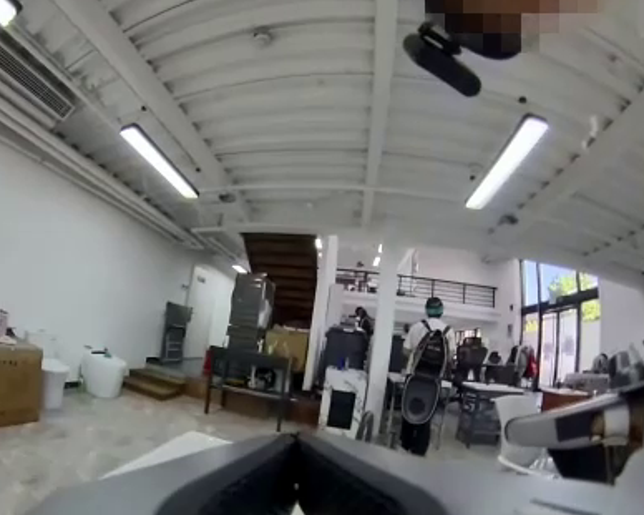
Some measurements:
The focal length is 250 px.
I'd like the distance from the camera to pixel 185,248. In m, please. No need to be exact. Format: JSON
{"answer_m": 4.4}
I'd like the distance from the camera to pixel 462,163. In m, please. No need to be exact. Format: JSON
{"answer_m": 2.3}
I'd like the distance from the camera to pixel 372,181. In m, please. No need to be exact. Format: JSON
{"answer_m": 2.6}
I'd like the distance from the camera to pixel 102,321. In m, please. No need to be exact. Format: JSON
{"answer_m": 2.5}
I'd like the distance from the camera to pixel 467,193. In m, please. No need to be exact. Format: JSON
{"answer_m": 2.7}
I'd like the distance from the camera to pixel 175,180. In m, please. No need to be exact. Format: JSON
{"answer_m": 2.4}
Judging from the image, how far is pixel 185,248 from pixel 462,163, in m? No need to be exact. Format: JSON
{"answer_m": 4.5}
